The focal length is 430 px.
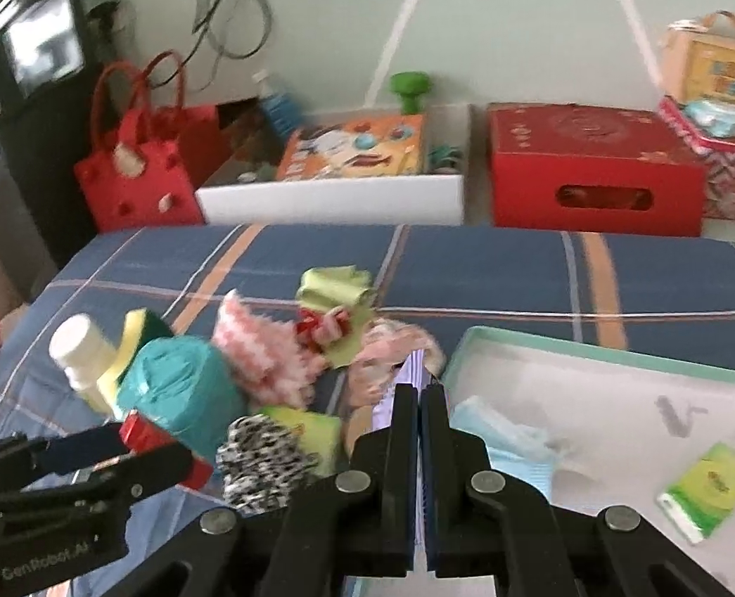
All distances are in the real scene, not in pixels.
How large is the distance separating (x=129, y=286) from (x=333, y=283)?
31.9cm

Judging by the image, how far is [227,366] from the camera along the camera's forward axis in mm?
333

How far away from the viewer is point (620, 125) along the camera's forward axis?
585 mm

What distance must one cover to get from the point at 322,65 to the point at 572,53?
474 millimetres

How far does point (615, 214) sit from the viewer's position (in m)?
0.527

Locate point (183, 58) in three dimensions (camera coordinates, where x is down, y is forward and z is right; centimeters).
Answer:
(-50.5, 76.8, -41.1)

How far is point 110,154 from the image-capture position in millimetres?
647

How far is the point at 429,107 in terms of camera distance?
0.760 metres

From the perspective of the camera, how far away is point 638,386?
11.48 inches

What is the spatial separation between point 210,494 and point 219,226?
0.420m

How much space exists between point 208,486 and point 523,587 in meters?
0.316

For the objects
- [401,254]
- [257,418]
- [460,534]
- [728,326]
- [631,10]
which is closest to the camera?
[460,534]

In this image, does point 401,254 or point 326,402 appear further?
point 401,254

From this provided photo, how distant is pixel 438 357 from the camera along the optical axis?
0.346 metres

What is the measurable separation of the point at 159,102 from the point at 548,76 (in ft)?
2.737

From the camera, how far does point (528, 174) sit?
0.541 meters

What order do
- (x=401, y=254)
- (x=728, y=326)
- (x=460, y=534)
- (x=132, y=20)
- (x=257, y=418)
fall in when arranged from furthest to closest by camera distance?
(x=132, y=20) → (x=401, y=254) → (x=728, y=326) → (x=257, y=418) → (x=460, y=534)

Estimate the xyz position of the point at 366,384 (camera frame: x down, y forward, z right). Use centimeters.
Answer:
(6.6, 33.1, -0.1)

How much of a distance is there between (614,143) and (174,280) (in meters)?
0.649

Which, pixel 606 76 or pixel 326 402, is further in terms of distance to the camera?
pixel 606 76

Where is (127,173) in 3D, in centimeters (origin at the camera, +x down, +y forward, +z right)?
(-21.2, 65.4, -42.6)

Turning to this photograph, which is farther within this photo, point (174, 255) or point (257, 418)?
point (174, 255)

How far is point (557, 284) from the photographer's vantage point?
1.331 feet
